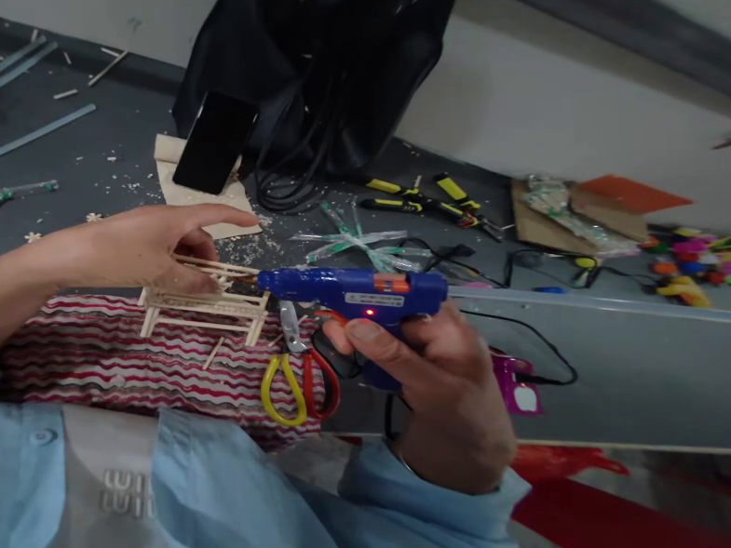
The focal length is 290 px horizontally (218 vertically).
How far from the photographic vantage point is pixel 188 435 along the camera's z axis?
0.657 feet

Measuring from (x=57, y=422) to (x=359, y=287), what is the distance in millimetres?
232

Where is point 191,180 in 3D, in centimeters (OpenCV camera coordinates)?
(-20.2, -16.6, 33.7)

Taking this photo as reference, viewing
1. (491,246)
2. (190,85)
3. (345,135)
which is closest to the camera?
(190,85)

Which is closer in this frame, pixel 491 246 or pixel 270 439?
pixel 270 439

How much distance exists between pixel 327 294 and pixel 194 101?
36.6 cm

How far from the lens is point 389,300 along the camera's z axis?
200mm

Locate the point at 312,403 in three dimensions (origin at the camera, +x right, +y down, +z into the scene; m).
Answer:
(-0.057, 0.205, 0.382)

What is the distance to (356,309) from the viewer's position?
0.20 metres

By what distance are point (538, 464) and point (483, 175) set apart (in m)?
0.83

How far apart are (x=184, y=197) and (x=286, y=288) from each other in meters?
0.26

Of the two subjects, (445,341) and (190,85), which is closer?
(445,341)

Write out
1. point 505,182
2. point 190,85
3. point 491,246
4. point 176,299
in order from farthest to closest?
point 505,182 → point 491,246 → point 190,85 → point 176,299

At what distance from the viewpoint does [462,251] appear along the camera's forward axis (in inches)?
25.47

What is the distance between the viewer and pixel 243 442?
0.23 m

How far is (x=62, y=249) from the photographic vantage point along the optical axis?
4.00 inches

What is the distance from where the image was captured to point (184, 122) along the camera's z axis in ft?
1.07

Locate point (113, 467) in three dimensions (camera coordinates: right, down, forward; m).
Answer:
(-0.139, 0.162, 0.140)

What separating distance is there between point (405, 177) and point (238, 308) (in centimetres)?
52.4

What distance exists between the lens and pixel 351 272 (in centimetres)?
19.8

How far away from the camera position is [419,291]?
0.20 m

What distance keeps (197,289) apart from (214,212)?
0.226 feet

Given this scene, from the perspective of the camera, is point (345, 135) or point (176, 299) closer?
point (176, 299)
